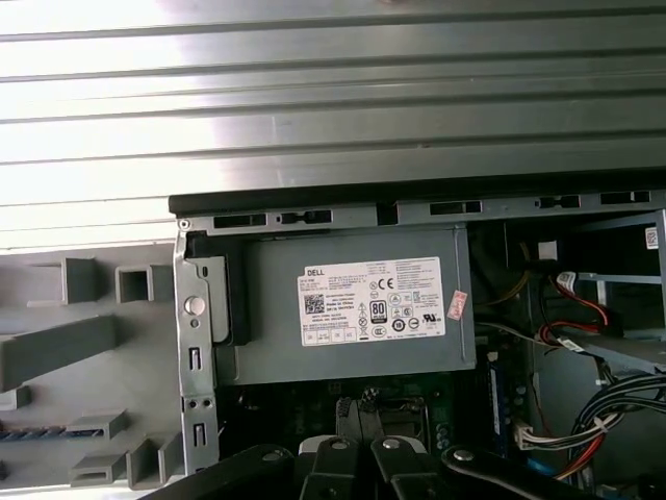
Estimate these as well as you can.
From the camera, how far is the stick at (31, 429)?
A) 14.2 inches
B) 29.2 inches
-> A
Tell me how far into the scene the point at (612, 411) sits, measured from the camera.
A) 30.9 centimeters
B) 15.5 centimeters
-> A
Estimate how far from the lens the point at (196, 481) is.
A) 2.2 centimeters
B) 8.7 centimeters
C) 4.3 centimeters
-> B
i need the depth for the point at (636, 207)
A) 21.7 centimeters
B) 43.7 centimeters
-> A
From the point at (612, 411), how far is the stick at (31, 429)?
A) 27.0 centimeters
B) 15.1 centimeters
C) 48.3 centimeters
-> C
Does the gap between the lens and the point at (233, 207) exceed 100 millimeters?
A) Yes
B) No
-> A
